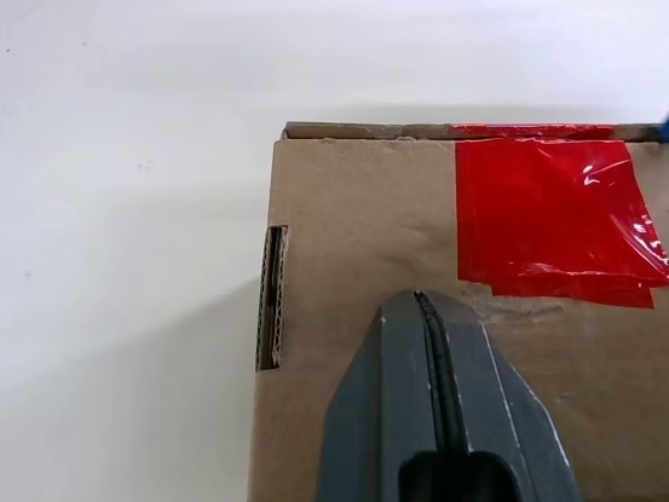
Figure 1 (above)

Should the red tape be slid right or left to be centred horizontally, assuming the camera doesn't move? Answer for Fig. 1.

left

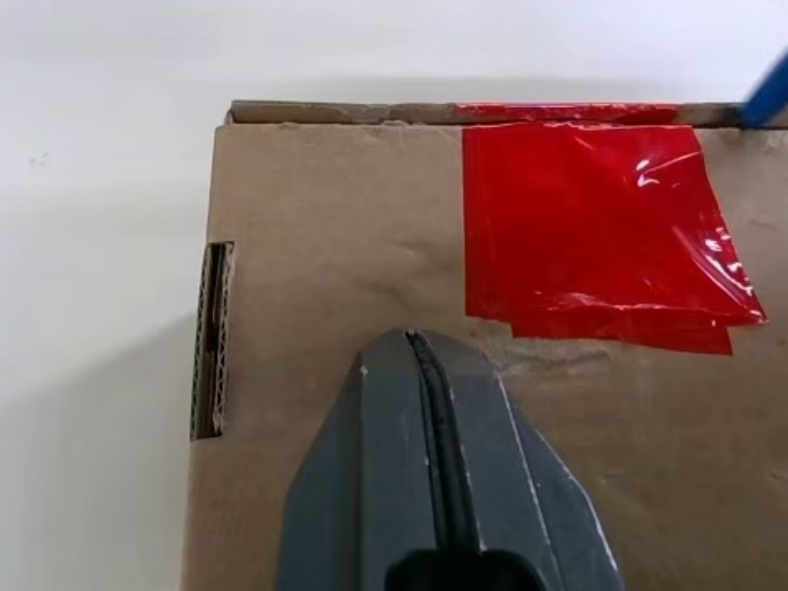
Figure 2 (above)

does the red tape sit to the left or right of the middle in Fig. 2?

right

